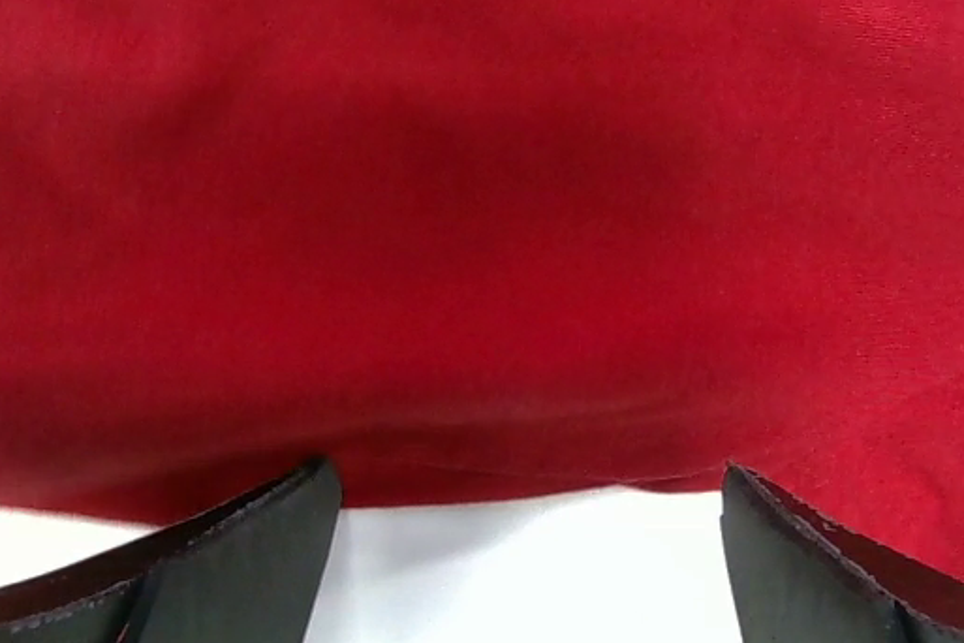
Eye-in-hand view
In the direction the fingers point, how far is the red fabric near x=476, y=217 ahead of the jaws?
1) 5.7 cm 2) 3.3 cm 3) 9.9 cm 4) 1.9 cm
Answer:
2
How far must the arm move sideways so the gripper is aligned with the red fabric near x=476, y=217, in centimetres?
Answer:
0.9 cm left
